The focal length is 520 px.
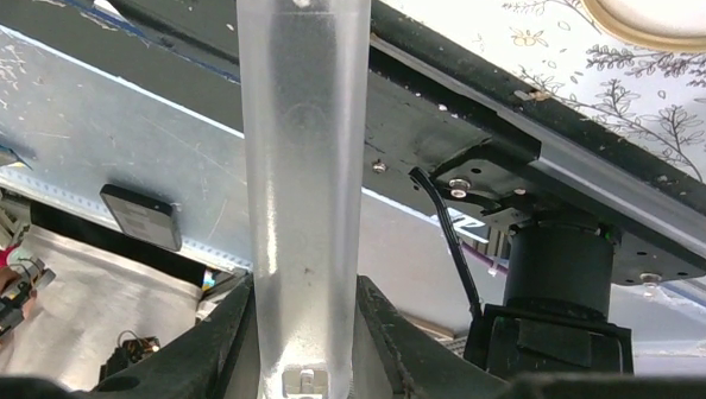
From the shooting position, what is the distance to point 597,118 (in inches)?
10.47

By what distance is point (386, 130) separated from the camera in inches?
12.46

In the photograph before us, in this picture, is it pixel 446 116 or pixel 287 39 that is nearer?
pixel 287 39

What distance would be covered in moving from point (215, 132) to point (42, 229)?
0.679 m

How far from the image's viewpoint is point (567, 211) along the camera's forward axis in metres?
0.332

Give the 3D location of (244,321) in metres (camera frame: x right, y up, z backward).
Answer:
(-0.022, -0.025, -0.101)

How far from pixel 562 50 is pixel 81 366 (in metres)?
0.942

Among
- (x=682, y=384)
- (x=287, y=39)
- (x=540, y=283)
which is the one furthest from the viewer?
(x=540, y=283)

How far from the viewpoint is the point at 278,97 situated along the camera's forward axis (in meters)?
0.092

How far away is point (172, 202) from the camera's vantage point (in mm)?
533

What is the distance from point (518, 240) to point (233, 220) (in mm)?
306

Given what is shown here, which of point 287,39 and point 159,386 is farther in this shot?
point 287,39

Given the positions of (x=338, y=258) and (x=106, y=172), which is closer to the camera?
(x=338, y=258)

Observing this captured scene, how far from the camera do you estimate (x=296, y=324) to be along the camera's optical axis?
0.118 meters

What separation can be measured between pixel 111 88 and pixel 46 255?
67.6 cm

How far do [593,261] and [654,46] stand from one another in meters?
0.156

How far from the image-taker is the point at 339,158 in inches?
3.87

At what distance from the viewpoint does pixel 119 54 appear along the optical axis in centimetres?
30.4

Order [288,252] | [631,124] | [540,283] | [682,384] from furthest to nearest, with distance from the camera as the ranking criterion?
[540,283]
[631,124]
[288,252]
[682,384]

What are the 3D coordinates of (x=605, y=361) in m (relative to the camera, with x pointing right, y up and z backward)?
(0.129, -0.084, -0.272)

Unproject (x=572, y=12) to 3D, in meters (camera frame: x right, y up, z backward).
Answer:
(0.086, 0.074, -0.213)

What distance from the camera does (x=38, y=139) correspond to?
0.470m

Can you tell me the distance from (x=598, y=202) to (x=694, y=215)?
7.3 cm
